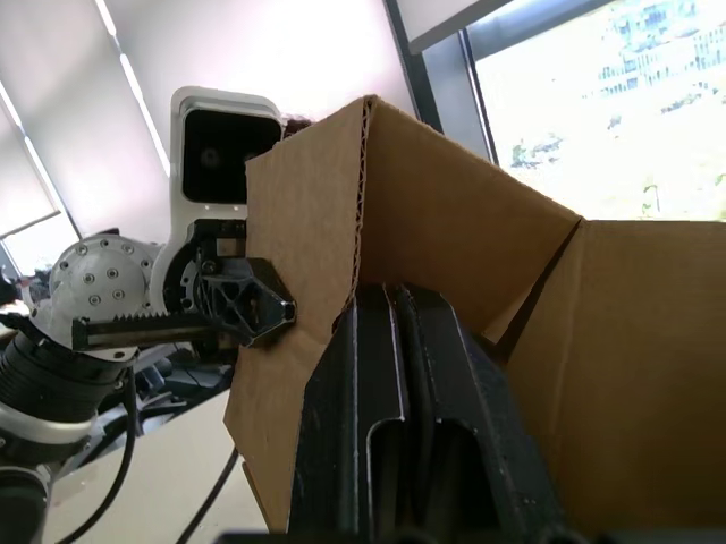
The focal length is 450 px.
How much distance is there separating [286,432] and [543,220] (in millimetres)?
87

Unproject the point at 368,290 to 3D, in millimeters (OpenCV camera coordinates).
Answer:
(1, 4, 87)

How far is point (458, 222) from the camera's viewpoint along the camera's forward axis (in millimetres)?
103

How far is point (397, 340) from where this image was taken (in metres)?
0.071

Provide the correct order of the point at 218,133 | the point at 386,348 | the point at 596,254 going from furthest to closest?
the point at 218,133
the point at 596,254
the point at 386,348

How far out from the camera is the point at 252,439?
14.2 cm

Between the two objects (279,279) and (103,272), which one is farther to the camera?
(103,272)

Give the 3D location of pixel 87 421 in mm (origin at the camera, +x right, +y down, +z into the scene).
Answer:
(-159, 87, 255)

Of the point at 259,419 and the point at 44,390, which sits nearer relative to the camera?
the point at 259,419

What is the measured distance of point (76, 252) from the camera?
23.6 centimetres

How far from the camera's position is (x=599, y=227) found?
0.337ft

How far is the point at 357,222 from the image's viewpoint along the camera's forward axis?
0.087 metres

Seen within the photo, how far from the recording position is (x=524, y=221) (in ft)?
0.355

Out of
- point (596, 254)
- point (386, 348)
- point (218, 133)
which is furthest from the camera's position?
point (218, 133)

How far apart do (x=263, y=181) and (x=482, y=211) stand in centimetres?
7.9

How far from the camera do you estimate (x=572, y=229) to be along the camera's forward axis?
0.362 ft

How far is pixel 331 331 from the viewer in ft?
0.318

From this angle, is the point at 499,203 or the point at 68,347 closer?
the point at 499,203

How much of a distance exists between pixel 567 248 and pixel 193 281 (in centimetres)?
14.2

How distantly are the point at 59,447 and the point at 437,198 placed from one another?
0.851 ft

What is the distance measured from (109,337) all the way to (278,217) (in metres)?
0.080

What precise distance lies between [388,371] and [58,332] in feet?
0.763

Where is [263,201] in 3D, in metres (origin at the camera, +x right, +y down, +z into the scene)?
(-0.033, -0.024, 0.149)
